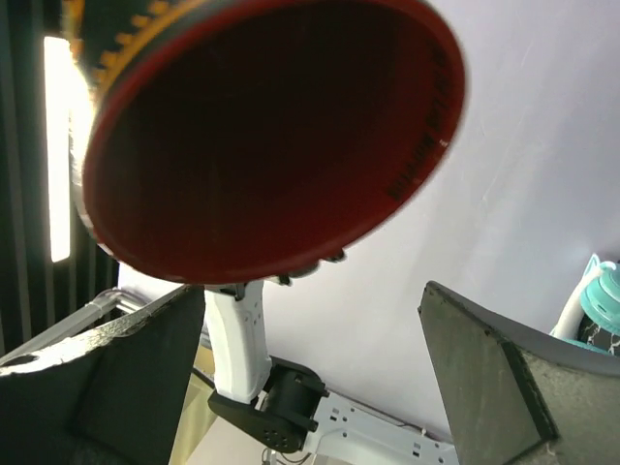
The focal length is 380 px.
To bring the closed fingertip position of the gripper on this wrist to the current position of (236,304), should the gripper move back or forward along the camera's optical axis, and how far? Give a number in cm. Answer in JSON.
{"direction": "forward", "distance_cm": 23.6}

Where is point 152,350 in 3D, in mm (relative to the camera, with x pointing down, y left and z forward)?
(30, 43, 101)

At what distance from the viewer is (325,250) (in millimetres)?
141

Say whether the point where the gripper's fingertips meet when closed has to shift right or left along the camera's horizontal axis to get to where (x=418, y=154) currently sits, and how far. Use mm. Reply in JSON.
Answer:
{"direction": "right", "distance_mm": 35}

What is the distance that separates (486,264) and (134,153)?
657 millimetres

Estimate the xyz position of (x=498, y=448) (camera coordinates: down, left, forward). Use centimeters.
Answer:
(4.9, -4.2, 8.6)

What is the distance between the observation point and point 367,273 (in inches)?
29.45

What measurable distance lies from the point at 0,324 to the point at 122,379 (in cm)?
276.8

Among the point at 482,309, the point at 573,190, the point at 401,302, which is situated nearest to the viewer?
the point at 482,309

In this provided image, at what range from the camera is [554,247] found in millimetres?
619

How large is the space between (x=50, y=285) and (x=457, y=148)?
2664 millimetres

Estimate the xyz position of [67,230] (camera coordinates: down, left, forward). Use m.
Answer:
(-0.042, 1.577, 2.403)

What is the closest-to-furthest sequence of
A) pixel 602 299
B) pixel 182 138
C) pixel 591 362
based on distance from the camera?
pixel 591 362, pixel 182 138, pixel 602 299

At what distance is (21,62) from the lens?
6.291ft

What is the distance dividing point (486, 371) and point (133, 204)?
11.0 cm

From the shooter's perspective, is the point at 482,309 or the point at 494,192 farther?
the point at 494,192

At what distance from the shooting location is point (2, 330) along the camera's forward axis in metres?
2.189

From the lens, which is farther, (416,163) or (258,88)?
(258,88)

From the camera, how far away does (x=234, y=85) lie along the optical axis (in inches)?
6.56

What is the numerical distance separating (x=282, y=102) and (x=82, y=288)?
3060 millimetres

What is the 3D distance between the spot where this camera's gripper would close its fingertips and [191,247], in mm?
47

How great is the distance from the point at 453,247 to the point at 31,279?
2563 millimetres

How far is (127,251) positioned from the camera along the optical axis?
0.107 m

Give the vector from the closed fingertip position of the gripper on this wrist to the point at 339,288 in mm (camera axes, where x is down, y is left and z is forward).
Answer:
(87, -54, 633)

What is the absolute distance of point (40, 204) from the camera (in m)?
2.191

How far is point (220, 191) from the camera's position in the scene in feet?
0.512

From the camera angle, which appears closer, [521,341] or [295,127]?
[521,341]
